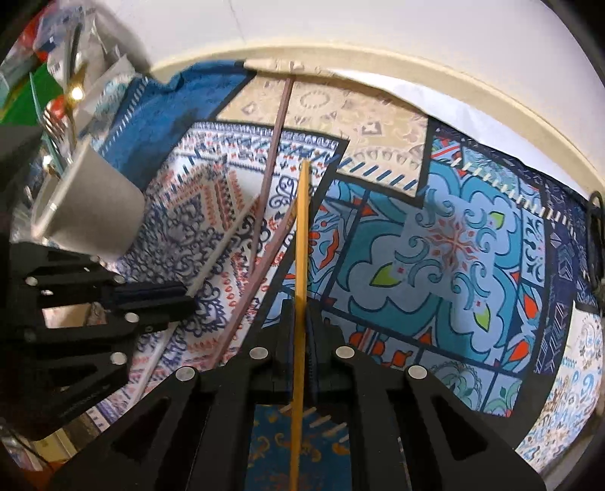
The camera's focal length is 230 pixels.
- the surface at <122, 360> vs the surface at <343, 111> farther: The surface at <343, 111>
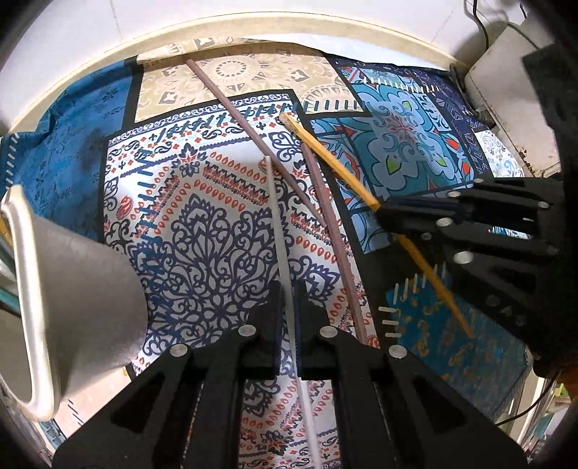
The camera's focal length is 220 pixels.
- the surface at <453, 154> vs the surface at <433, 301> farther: The surface at <453, 154>
